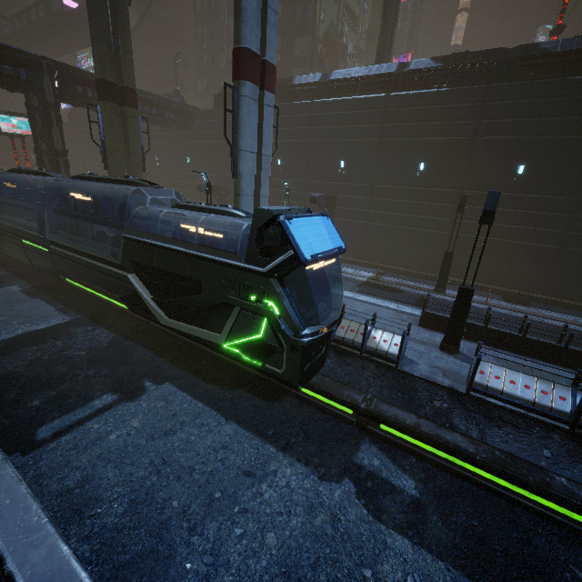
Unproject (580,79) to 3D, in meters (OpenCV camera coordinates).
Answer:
(15.36, -11.21, 15.43)

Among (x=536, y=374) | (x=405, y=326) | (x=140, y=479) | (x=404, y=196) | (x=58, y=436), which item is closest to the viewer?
(x=140, y=479)

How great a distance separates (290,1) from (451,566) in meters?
46.2

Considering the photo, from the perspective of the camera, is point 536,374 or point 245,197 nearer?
point 536,374

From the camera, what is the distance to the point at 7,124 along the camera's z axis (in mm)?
25016

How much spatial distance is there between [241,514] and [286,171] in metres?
25.4

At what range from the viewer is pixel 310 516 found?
6000mm

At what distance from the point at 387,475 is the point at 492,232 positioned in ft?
59.8

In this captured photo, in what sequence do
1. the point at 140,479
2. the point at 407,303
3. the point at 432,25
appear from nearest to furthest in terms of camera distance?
the point at 140,479 → the point at 407,303 → the point at 432,25

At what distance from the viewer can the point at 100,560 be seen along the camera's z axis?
16.6 ft

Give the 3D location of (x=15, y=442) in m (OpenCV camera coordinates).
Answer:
(-6.75, 3.70, 7.11)

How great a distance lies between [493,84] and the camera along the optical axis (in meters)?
17.6

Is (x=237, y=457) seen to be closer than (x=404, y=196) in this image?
Yes

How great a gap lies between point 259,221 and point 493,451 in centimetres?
803

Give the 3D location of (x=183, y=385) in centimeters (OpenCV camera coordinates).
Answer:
(-354, 309, 955)

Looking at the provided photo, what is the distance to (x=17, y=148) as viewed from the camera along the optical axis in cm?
5478

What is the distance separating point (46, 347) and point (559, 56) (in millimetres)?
28711

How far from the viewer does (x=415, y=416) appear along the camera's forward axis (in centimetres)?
796

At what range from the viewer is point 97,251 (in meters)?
11.4

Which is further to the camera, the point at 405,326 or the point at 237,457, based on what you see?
the point at 405,326

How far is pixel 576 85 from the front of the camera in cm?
1555

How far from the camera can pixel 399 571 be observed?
5.24 m

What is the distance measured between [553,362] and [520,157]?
1357cm
